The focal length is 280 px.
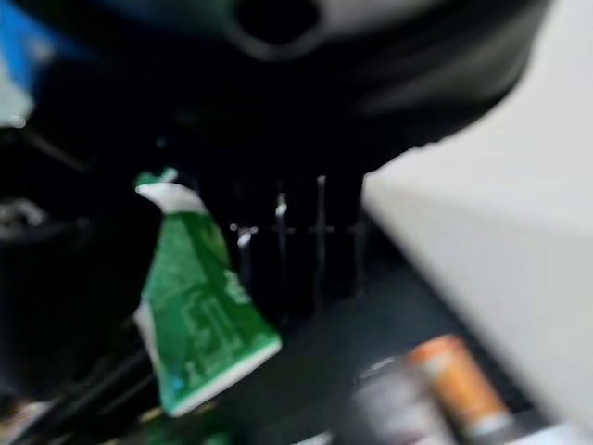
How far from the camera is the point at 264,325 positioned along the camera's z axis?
8.7cm

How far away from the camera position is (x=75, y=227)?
0.06 metres

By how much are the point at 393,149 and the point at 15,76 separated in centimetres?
7.2

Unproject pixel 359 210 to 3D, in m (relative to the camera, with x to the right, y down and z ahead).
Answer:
(0.023, -0.007, 0.096)

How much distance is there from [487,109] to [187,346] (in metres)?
0.13

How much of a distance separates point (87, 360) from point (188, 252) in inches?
1.53

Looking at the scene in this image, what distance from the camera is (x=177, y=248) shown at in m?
0.10

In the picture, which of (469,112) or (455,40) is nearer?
(455,40)

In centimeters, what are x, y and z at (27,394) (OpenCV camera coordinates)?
(-5.9, 3.6, 6.0)

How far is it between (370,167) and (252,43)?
0.124 feet

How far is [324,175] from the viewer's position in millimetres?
76

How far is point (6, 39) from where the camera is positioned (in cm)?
4.4

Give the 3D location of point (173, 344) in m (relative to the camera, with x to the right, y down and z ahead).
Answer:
(-0.037, 0.035, 0.085)

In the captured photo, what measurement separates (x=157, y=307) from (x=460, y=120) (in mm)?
116

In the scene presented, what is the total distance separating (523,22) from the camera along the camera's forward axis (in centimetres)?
7.3

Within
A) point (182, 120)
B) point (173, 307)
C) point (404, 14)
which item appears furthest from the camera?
point (173, 307)

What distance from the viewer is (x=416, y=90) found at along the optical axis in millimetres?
65

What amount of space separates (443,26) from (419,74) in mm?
13

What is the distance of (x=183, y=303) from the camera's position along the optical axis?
0.293ft

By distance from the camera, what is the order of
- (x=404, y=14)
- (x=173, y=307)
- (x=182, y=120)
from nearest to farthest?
(x=404, y=14) < (x=182, y=120) < (x=173, y=307)

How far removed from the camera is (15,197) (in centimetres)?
5.7

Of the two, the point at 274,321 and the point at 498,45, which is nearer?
the point at 498,45

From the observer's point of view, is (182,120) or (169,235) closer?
(182,120)
